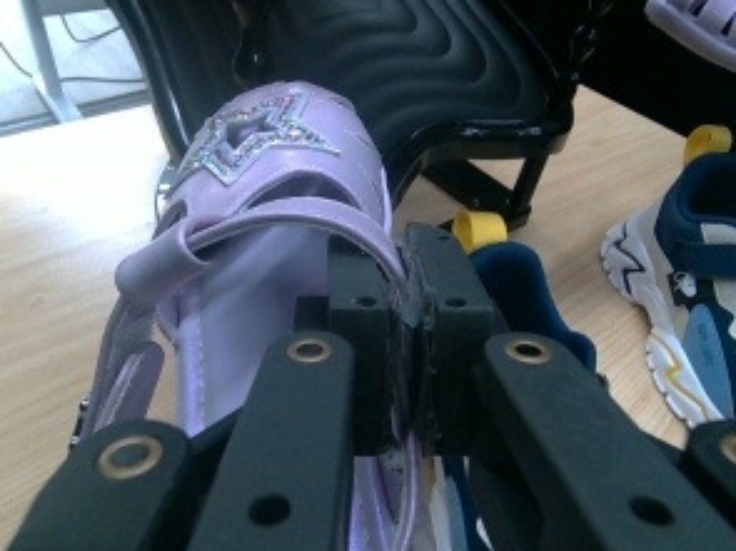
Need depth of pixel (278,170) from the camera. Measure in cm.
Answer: 11.8 cm or so.
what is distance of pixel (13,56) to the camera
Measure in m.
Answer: Roughly 1.590 m.
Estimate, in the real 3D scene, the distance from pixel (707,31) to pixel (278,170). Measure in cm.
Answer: About 32.5 cm, straight-line.
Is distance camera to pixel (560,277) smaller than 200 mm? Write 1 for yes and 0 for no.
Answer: 0
